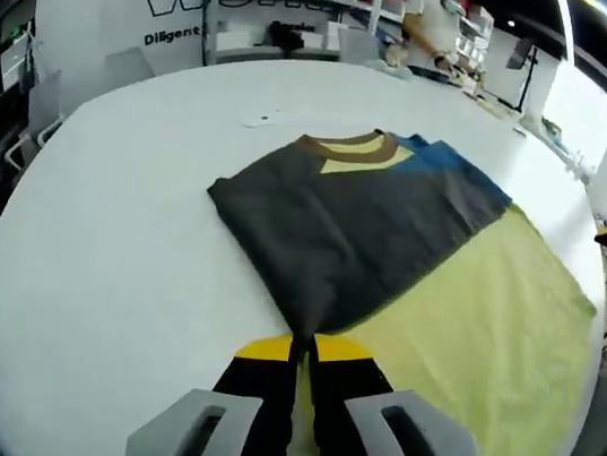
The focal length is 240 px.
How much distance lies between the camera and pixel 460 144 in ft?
1.203

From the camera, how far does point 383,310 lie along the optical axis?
0.137 meters

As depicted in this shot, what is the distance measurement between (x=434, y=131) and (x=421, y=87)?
0.573 m

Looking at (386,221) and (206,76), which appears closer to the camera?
(386,221)

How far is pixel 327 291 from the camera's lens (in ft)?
0.454

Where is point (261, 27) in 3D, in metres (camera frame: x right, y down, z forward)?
(-0.385, -1.854, 1.625)

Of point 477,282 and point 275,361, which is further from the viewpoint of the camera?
point 477,282

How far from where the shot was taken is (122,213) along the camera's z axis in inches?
6.73

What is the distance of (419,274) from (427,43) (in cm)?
145.0

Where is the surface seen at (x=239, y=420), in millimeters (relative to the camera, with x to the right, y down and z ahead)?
(-18, 53, 49)

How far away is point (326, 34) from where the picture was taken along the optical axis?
66.66 inches

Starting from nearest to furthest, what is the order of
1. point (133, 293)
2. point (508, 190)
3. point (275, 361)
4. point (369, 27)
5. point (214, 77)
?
1. point (275, 361)
2. point (133, 293)
3. point (508, 190)
4. point (214, 77)
5. point (369, 27)

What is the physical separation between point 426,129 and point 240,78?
1.450 ft

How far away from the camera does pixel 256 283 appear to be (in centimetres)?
14.5

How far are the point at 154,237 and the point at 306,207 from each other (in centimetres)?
12.3

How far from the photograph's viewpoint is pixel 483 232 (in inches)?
7.86

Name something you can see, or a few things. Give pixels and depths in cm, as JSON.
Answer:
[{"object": "blue sleeve", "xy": [450, 162], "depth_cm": 27.9}, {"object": "yellow-green template cloth", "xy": [490, 332], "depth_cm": 12.6}, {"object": "white table", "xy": [105, 241], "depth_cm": 14.9}, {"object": "dark grey shirt", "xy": [354, 224], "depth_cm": 17.9}, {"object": "brown collar", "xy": [356, 145], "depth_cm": 27.5}]

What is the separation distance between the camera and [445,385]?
0.337 ft
